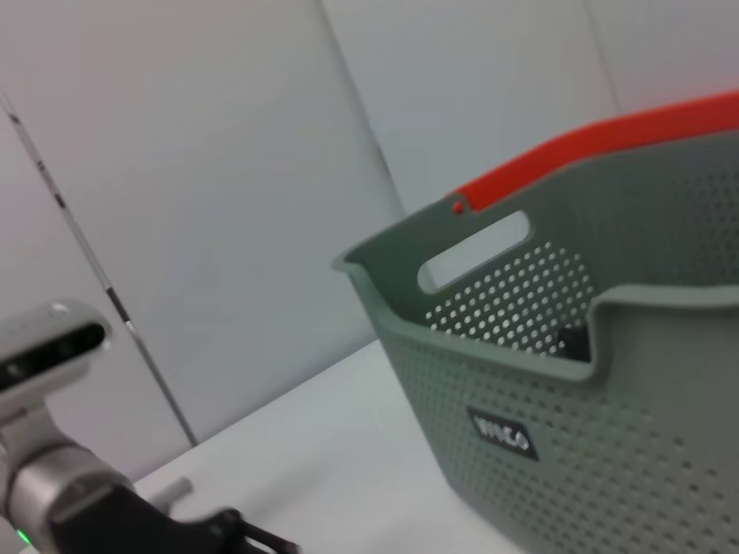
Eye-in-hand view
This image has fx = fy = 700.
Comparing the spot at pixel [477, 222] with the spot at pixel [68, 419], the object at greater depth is the spot at pixel [68, 419].
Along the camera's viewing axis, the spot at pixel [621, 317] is 0.237 m out.
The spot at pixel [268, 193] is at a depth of 0.857 m.
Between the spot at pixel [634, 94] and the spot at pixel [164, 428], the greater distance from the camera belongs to the spot at pixel [164, 428].
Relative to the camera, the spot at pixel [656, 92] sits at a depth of 0.525 m.
